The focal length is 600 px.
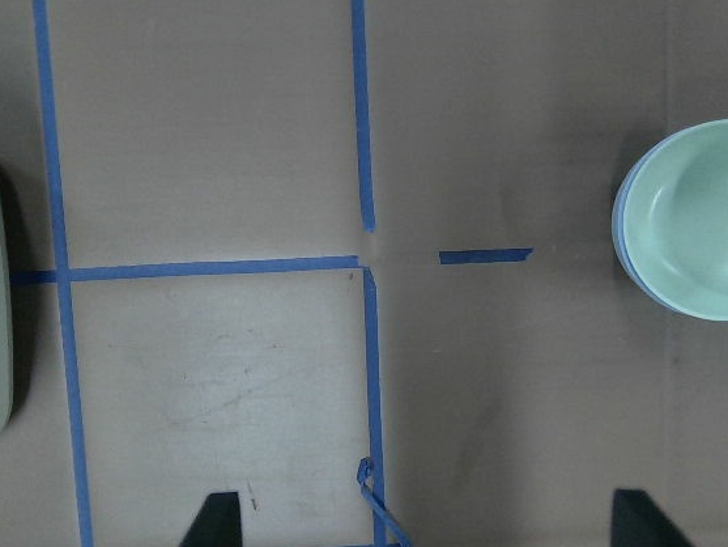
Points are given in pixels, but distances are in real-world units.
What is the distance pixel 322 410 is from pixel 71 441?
0.204 m

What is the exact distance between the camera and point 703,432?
485 mm

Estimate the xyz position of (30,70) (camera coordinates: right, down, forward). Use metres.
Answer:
(-0.254, -0.155, 0.469)

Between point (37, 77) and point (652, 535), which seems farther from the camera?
point (37, 77)

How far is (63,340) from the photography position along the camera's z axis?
19.16 inches

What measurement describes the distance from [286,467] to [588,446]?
247mm

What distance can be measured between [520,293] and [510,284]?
0.011 metres

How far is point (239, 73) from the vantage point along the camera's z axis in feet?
1.530

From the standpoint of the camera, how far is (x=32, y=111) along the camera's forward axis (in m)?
0.472

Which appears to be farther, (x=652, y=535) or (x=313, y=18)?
(x=313, y=18)

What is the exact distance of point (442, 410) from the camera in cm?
48.7

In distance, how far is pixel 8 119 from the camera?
1.551ft

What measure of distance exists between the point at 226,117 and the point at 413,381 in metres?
0.254

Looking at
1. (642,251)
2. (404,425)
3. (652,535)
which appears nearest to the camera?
(652,535)

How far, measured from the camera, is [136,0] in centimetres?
46.3

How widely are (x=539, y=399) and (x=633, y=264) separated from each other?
13.4 cm

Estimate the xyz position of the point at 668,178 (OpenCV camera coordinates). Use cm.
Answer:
(23.3, -7.2, 45.4)

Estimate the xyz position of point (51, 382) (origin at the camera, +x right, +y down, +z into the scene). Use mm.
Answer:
(-249, 87, 490)

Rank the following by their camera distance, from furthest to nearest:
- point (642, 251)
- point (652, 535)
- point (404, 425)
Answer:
1. point (404, 425)
2. point (642, 251)
3. point (652, 535)

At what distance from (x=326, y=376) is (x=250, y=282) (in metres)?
0.096

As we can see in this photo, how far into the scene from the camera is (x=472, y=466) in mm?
491

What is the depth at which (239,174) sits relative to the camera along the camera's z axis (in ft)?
1.553
